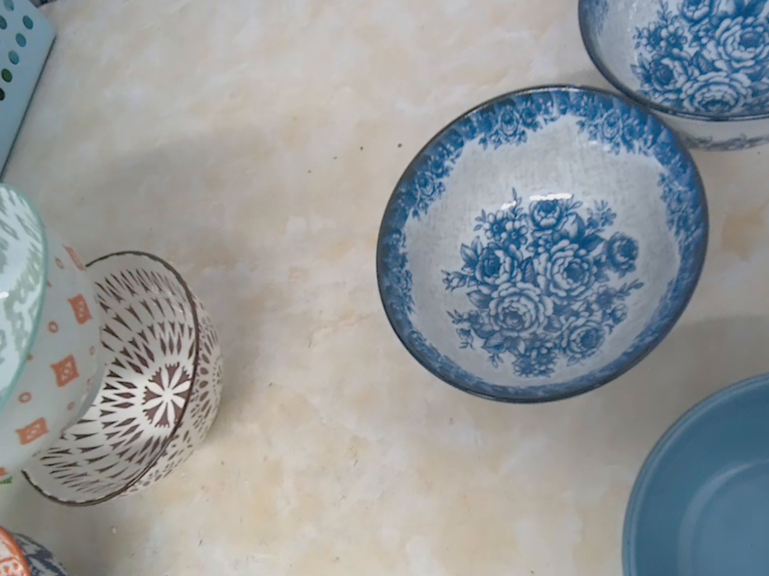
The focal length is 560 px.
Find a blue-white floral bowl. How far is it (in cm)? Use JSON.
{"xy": [543, 225], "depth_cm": 25.9}
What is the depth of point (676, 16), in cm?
26.4
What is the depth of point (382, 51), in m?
0.325
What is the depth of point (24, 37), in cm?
41.9
